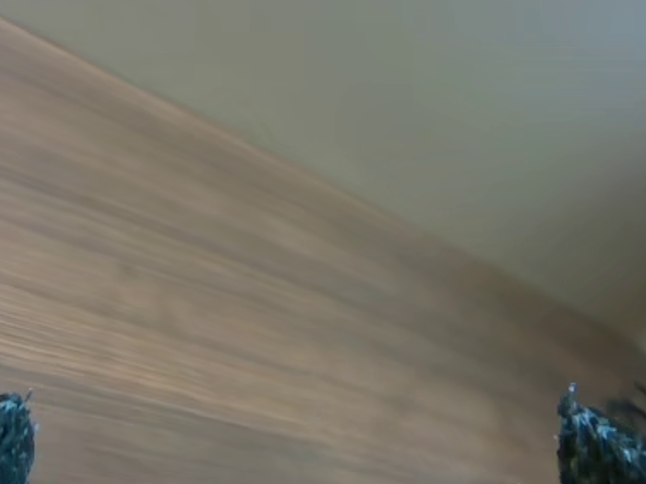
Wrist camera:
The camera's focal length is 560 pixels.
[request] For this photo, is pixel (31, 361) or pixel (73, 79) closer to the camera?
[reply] Pixel (31, 361) is closer to the camera.
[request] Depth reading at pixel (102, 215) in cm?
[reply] 38.2 cm from the camera.
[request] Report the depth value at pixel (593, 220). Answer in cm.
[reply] Its depth is about 82.1 cm.
